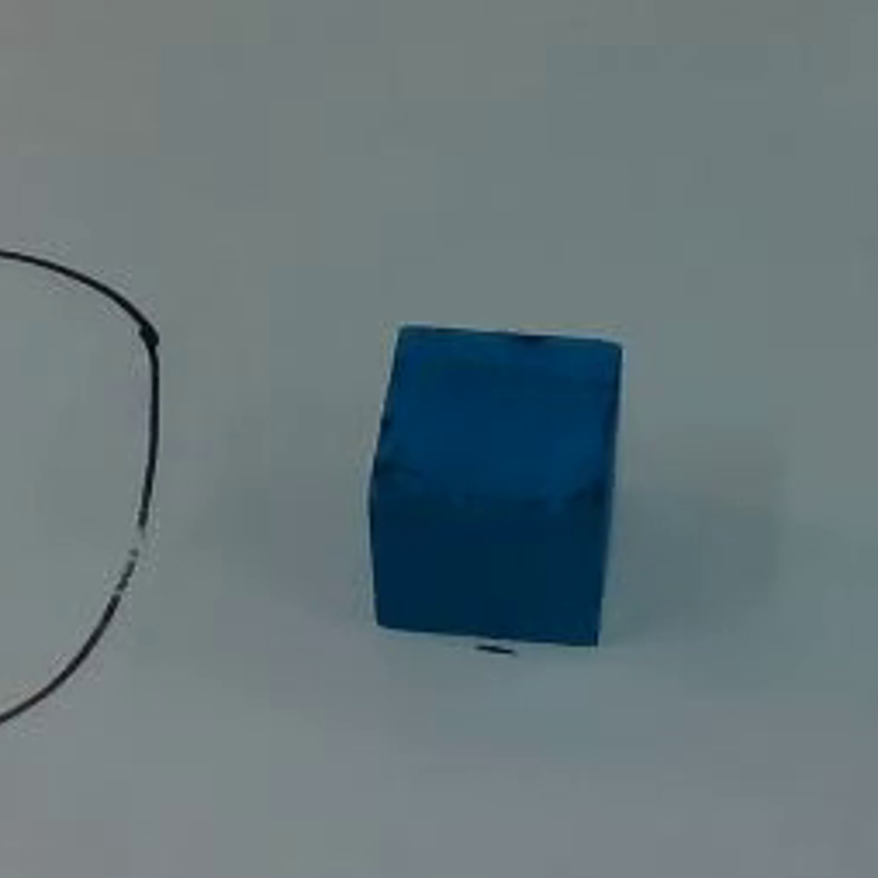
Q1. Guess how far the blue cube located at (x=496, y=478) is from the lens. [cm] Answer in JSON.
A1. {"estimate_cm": 43.2}

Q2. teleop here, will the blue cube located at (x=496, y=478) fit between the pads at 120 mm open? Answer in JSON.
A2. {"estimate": true}

